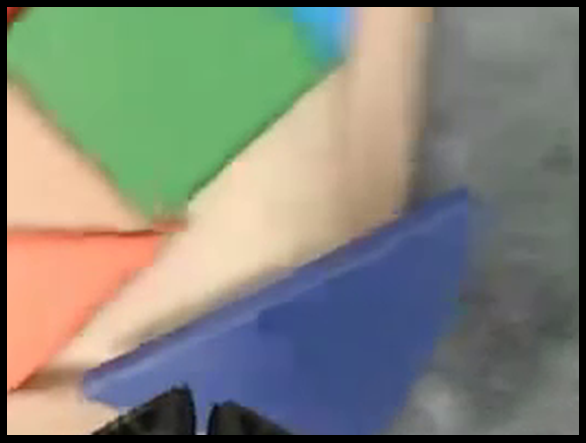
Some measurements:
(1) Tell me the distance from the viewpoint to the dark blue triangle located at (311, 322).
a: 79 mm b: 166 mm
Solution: b: 166 mm
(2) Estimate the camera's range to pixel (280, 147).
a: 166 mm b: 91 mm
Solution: a: 166 mm
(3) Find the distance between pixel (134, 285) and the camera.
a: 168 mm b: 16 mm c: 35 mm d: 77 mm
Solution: a: 168 mm
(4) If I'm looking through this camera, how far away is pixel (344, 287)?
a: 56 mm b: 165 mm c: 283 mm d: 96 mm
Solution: b: 165 mm
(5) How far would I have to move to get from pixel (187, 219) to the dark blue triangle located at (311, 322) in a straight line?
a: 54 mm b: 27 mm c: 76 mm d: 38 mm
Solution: b: 27 mm
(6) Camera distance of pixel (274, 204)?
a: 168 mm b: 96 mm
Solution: a: 168 mm
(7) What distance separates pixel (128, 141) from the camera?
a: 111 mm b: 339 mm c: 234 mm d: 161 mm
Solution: d: 161 mm
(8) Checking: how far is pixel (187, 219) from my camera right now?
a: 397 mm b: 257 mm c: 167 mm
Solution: c: 167 mm
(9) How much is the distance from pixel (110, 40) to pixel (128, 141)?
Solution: 16 mm
